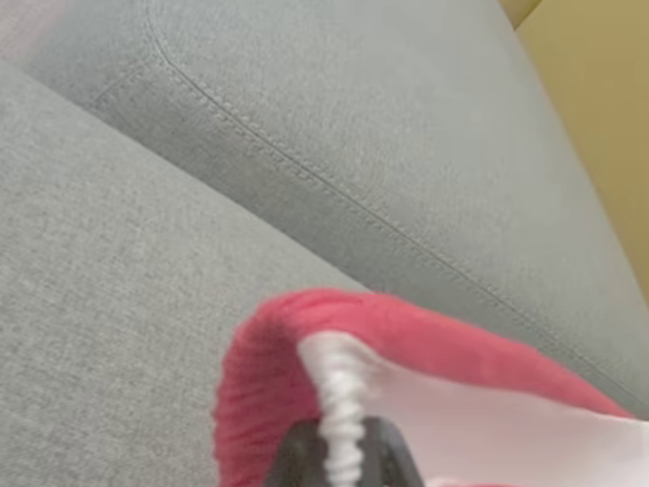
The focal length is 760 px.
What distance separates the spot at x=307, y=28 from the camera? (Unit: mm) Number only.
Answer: 550
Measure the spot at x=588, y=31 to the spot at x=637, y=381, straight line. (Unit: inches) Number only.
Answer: 32.4
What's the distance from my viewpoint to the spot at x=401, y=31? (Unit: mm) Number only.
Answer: 679
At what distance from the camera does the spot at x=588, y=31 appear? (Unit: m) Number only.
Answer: 1.260
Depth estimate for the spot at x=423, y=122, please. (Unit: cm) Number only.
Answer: 56.8
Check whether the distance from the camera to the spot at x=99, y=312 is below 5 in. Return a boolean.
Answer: False
